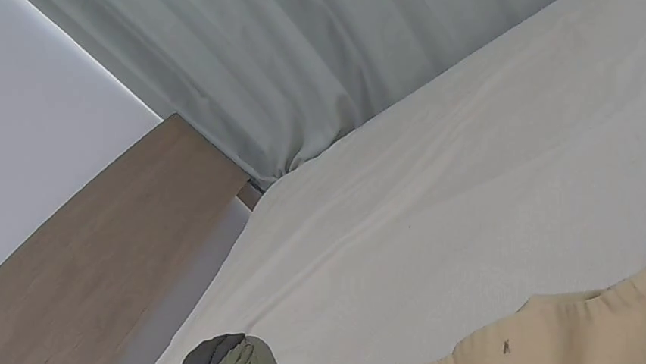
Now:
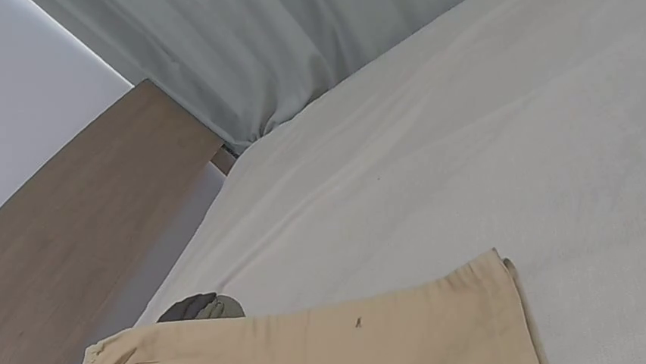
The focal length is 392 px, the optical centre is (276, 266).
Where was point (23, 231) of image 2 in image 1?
[52, 261]
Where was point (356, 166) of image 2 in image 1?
[386, 212]
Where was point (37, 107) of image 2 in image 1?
[68, 137]
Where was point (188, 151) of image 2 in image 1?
[216, 185]
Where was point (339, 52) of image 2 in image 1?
[365, 92]
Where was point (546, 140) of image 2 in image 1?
[577, 197]
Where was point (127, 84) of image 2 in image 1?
[156, 118]
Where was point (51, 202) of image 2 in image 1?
[79, 232]
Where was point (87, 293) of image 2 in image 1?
[112, 324]
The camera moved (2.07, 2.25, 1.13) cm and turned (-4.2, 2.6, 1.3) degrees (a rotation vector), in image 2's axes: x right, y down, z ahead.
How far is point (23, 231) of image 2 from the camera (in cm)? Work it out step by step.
Same point in image 1: (52, 261)
Lens distortion: too large to triangulate
Depth by eye ≈ 94.7 cm
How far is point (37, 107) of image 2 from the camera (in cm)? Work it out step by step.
Same point in image 1: (68, 137)
Lens distortion: too large to triangulate
Depth by eye ≈ 112.3 cm
